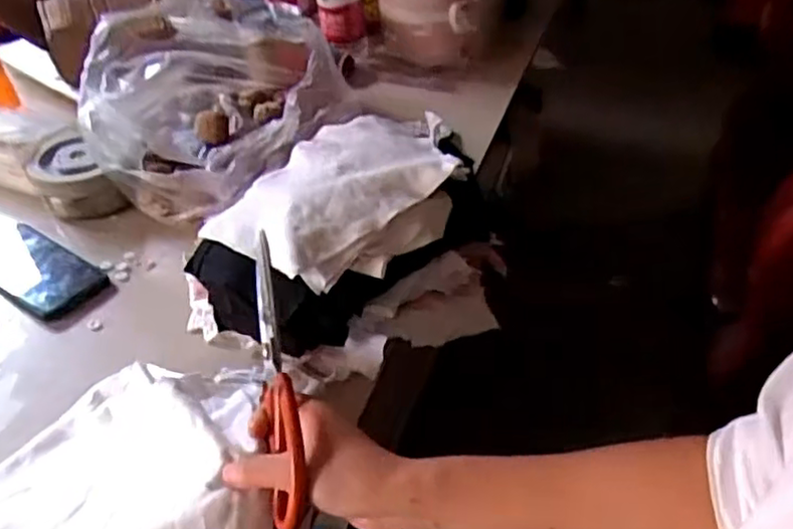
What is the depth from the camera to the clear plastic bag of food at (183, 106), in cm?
75.8
